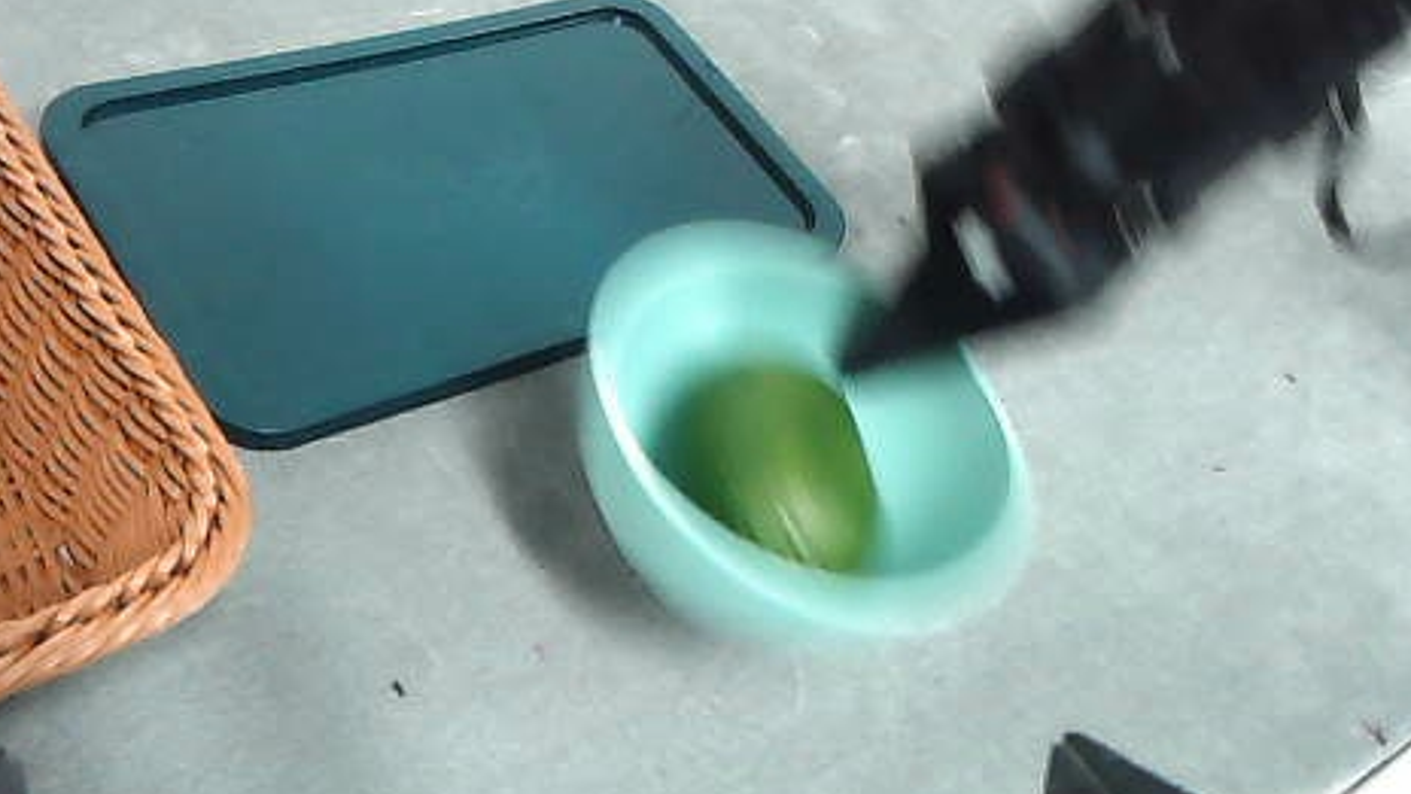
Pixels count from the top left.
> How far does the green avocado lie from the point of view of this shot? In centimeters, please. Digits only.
38.8
